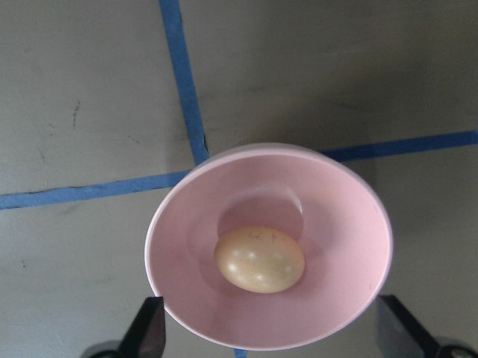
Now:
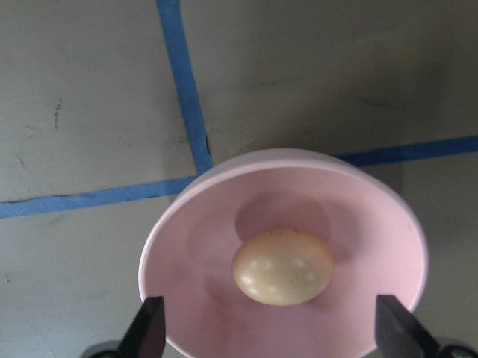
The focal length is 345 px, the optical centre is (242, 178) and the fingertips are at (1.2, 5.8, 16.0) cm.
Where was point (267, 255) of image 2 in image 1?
[249, 245]
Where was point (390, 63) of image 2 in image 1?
[361, 72]
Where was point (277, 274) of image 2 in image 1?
[258, 263]
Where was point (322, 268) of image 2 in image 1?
[298, 257]
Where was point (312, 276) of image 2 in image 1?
[289, 266]
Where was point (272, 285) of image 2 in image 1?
[254, 274]
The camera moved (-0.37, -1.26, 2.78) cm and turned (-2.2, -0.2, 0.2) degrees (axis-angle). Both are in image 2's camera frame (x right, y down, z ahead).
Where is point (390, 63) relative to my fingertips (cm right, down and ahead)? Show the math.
Match in image 1: (361, 72)
Lens distortion: small
Corrected for the turn = (361, 72) rotated by (2.2, 0.2, -0.2) degrees = (363, 57)
Parallax in x = 363 - 390 = -27 px
Pixels from centre = 363 - 242 = 121 px
Depth = (focal length * move right - pixels from centre * move ahead) / parallax = (345 * (-0.37) - 121 * 2.78) / (-27) = (-127.65 - 336.38) / (-27) = -464.03 / (-27) = 17.2 cm
Right of the camera = (x - centre x) * depth / focal length = (390 - 242) * 17.2 / 345 = 7.4 cm
Down from the camera = (y - centre y) * depth / focal length = (63 - 178) * 17.2 / 345 = -5.7 cm
Offset = (right, down, depth) - fingertips = (7.4, -5.7, 17.2) - (1.2, 5.8, 16.0) = (6.2, -11.5, 1.2) cm
Between the fingers? no
